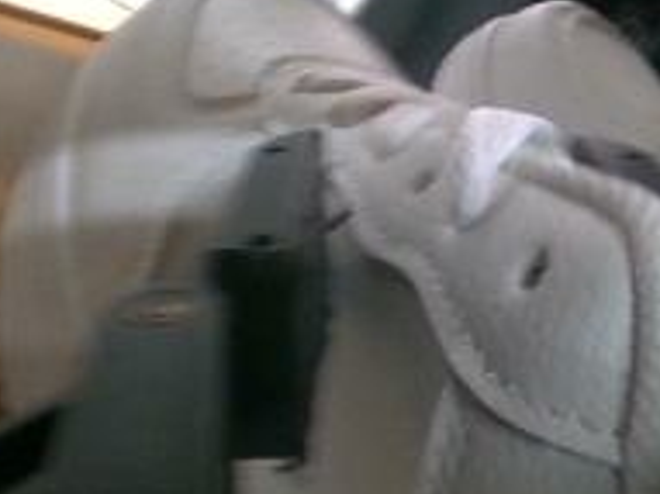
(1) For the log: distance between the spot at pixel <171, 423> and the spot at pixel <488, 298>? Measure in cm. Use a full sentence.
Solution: Between the spot at pixel <171, 423> and the spot at pixel <488, 298>, the distance is 3.7 centimetres.
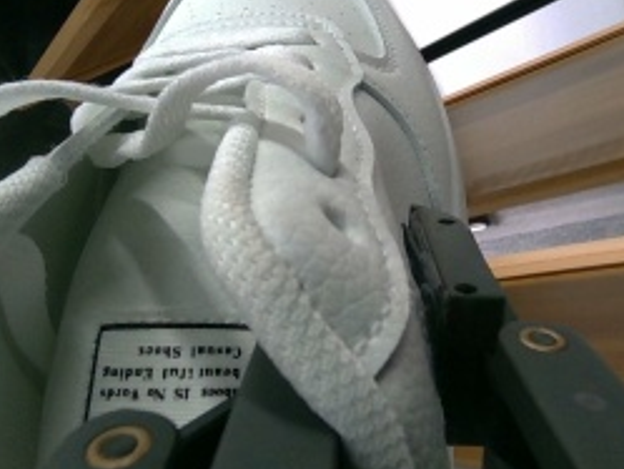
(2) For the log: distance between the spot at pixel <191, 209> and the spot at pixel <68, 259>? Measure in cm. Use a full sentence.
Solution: Between the spot at pixel <191, 209> and the spot at pixel <68, 259>, the distance is 2.7 centimetres.
